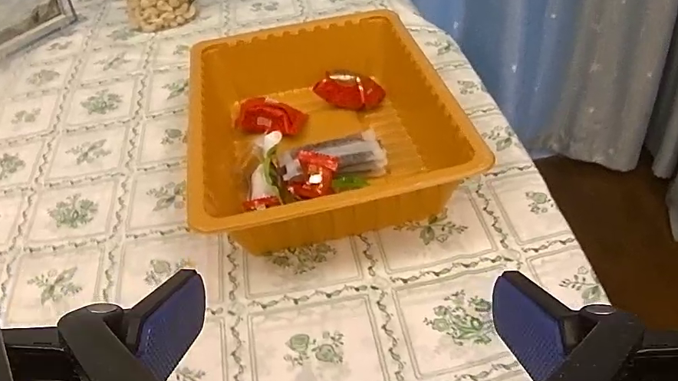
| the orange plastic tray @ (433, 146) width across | 21.3 cm |
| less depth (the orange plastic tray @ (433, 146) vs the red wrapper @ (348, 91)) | the orange plastic tray |
